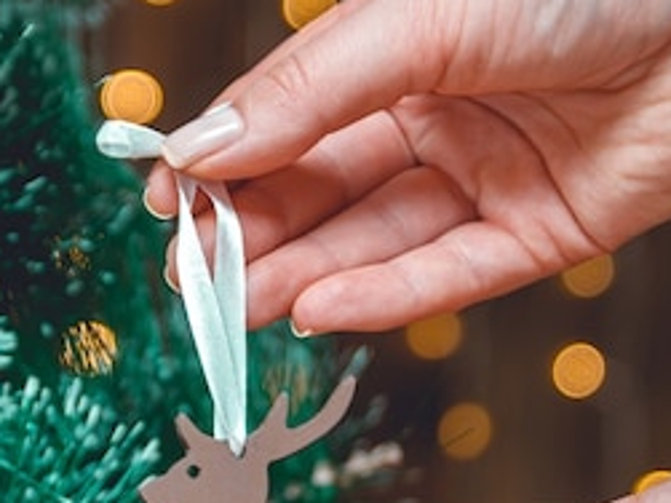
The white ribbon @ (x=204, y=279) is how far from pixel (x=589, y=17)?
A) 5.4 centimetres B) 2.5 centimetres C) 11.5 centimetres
C

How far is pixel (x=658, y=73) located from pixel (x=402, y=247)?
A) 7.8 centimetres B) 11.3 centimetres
A

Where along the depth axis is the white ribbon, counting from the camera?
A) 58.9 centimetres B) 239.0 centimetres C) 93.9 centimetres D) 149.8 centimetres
A

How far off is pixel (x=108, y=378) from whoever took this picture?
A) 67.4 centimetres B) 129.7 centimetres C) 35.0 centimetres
A

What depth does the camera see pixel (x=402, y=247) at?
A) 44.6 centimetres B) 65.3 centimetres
B

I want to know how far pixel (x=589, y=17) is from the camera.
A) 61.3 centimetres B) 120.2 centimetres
A

